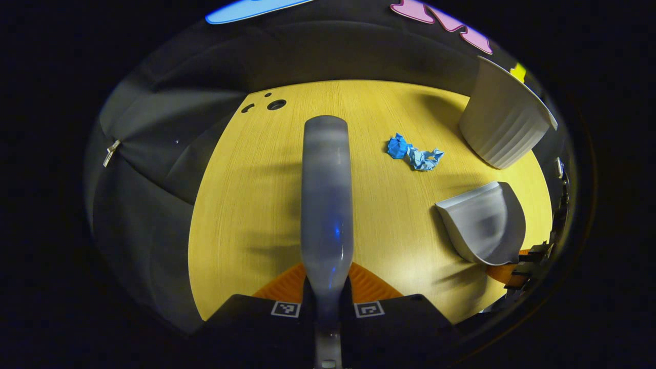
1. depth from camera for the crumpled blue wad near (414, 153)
24.0 centimeters
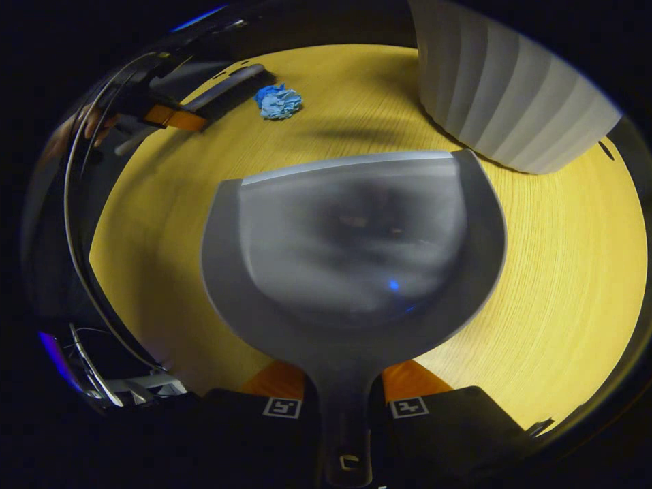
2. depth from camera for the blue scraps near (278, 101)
17.9 centimeters
